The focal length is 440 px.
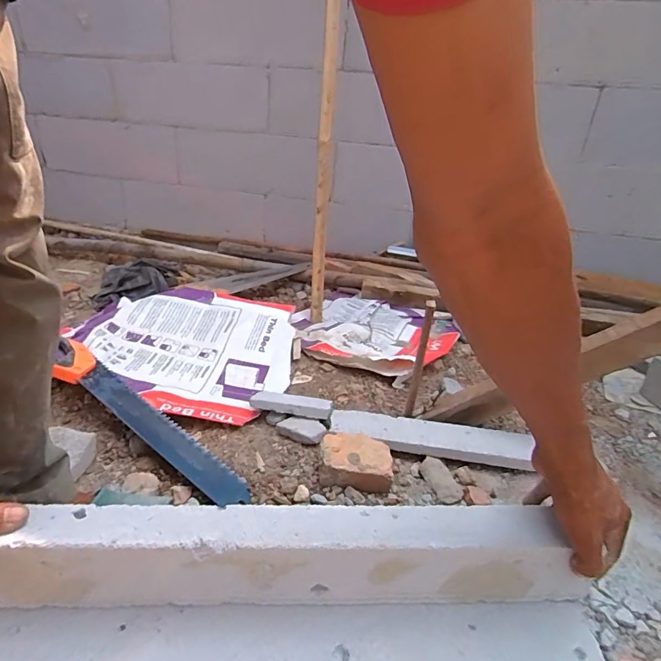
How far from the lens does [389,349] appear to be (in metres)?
1.076

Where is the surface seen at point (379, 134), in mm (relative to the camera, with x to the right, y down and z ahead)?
(167, -671, 1506)

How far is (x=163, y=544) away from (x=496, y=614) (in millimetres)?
323

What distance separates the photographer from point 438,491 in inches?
25.97

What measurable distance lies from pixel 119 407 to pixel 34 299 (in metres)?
0.369

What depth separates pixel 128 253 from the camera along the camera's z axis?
1527 millimetres

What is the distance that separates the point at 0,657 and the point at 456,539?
393mm

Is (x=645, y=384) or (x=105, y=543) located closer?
(x=105, y=543)

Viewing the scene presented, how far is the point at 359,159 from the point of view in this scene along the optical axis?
5.089ft

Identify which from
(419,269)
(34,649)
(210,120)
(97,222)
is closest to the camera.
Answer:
(34,649)

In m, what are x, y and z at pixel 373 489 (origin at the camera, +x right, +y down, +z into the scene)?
(0.063, 0.235, 0.648)

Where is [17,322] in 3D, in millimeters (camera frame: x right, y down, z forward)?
(-290, -7, 398)

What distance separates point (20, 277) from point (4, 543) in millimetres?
224

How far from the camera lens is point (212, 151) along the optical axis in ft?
5.241

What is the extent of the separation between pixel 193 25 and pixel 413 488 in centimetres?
160.3

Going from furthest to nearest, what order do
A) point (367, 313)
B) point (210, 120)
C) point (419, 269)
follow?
point (210, 120) → point (419, 269) → point (367, 313)

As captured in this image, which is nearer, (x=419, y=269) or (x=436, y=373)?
(x=436, y=373)

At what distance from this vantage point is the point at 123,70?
1572 mm

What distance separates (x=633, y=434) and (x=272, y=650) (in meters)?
0.782

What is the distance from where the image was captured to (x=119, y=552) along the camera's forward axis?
362 millimetres

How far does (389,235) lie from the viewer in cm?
153.0

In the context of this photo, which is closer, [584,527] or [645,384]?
[584,527]

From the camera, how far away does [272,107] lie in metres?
1.481
